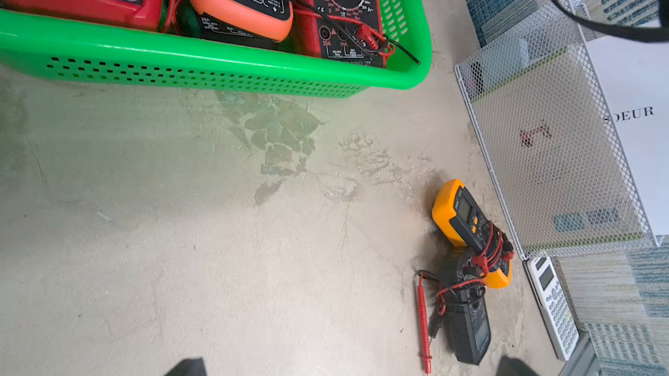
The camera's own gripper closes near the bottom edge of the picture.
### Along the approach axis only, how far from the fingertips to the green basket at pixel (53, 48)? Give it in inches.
3.5

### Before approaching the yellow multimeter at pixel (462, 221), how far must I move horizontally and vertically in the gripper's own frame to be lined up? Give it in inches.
5.3 right / 4.0 down

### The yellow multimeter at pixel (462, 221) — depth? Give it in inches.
14.7

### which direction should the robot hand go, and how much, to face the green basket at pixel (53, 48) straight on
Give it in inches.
5.3 left / 3.3 up

